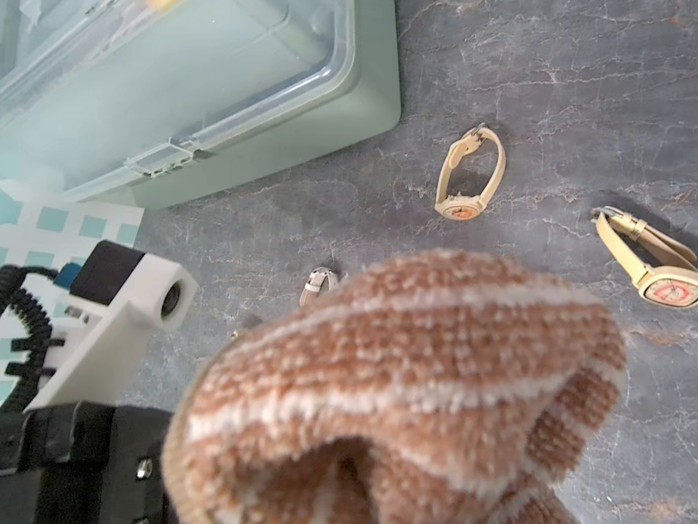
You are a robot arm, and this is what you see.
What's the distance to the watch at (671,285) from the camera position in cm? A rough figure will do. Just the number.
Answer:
25
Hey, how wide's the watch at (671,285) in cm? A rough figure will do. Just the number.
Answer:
4
